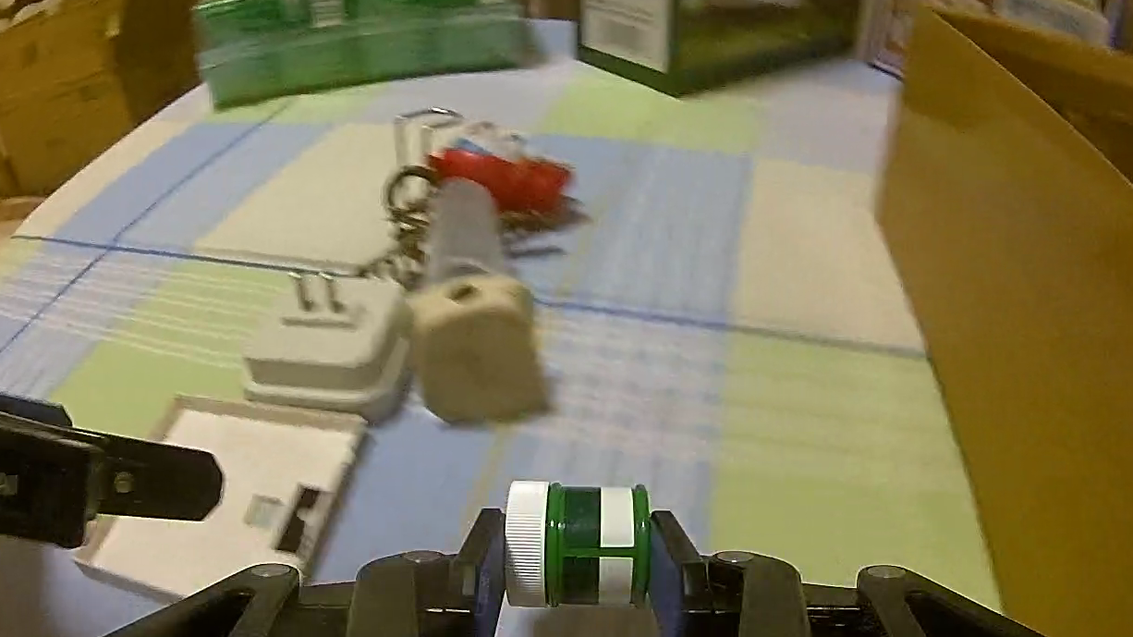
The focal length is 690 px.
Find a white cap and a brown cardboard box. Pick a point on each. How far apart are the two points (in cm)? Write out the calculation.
White cap: pixel (529, 496), depth ≈ 13.8 cm
Brown cardboard box: pixel (1103, 245), depth ≈ 14.0 cm
Difference in the image plane ≈ 15.7 cm
Depth difference = 14.0 - 13.8 = 0.2 cm
Total distance = sqrt(difference in the image plane^2 + depth difference^2) = sqrt(15.7^2 + 0.2^2) = 15.7 cm
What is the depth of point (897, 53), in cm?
54.3
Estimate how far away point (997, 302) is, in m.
0.21
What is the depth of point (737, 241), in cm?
34.2
